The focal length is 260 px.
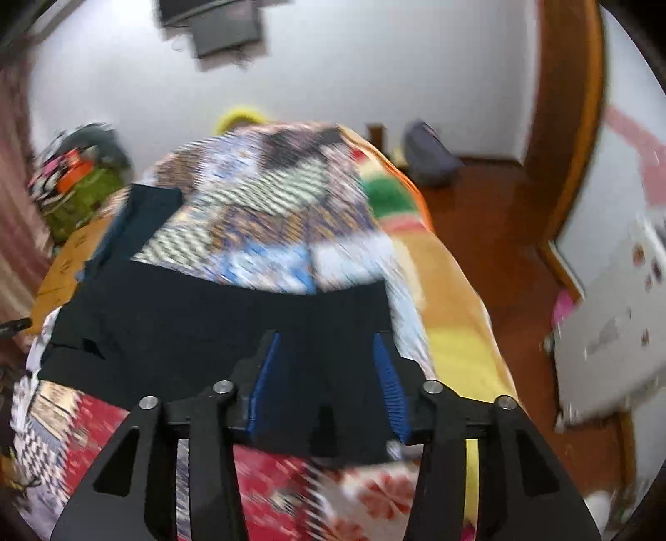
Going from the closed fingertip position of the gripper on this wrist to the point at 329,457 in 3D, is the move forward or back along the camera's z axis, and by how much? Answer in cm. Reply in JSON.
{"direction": "forward", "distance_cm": 3.6}

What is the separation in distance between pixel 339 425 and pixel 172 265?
13.27 inches

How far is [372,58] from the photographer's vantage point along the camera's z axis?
108.3 centimetres

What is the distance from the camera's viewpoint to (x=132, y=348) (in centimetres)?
22.2

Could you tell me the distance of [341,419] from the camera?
0.605 feet

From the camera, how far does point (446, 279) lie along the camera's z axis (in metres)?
0.29

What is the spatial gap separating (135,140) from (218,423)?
1.94m

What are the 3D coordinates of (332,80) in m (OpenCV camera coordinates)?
(0.040, -1.142, 1.185)

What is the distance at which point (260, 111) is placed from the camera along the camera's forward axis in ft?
4.21

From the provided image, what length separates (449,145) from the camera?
155.8 centimetres

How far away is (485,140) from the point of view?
4.954 ft

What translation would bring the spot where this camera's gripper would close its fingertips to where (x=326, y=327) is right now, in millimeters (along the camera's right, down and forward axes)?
(-1, 14, 123)

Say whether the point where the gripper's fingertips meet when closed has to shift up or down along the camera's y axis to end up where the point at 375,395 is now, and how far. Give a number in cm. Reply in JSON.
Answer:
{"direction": "down", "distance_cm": 6.2}

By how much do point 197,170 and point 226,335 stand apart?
64.3cm

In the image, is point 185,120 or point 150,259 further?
point 185,120

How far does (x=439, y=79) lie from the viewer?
117.4 cm

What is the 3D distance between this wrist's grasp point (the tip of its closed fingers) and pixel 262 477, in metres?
0.14

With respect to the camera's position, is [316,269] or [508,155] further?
[508,155]

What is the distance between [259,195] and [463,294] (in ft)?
1.41

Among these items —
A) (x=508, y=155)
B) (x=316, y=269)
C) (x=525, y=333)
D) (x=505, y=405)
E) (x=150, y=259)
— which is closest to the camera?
(x=505, y=405)

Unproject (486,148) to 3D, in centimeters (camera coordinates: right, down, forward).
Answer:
(127.8, -101.4, 156.9)

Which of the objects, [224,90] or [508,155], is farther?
[508,155]

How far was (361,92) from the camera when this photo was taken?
1.26 metres

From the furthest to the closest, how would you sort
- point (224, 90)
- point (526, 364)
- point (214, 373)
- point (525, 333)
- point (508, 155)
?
point (508, 155), point (224, 90), point (525, 333), point (526, 364), point (214, 373)

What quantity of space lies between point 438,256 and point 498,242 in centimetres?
106.6

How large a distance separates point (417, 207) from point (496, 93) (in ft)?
5.91

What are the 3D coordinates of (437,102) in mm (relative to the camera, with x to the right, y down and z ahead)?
(742, -1148, 1308)
